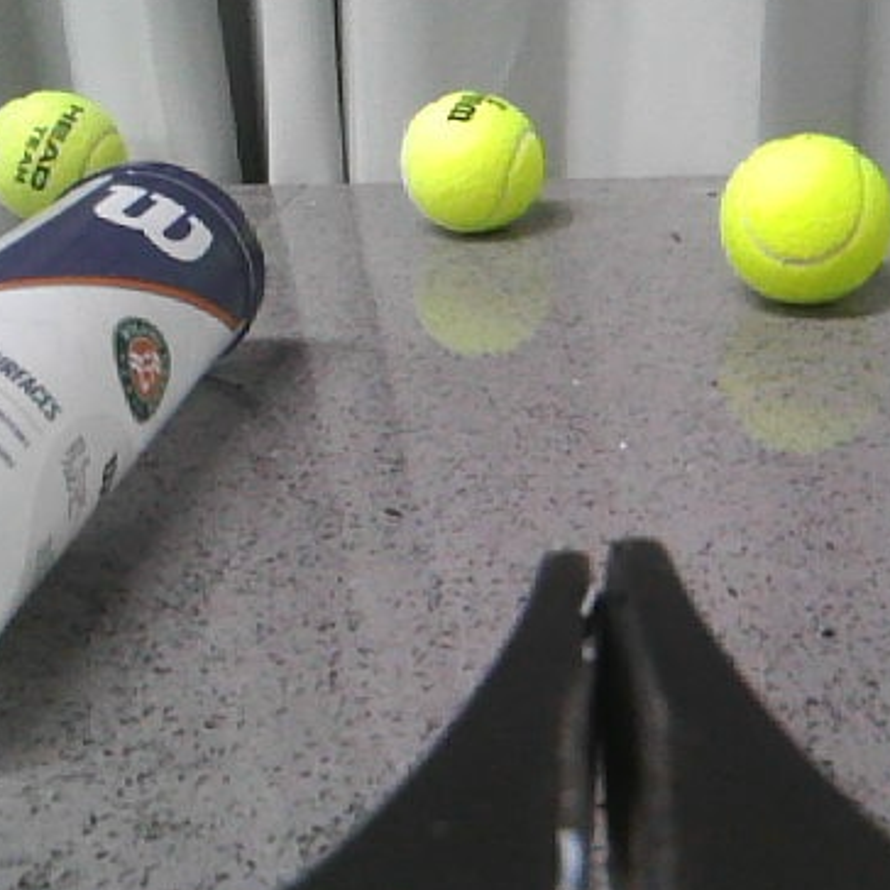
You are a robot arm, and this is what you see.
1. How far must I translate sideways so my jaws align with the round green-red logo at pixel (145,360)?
It's 13.0 cm to the left.
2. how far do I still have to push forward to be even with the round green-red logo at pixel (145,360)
The round green-red logo at pixel (145,360) is 21.4 cm ahead.
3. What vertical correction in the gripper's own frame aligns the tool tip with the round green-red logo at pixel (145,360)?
The up/down move of the end effector in its own frame that lines it up with the round green-red logo at pixel (145,360) is 6.1 cm down.
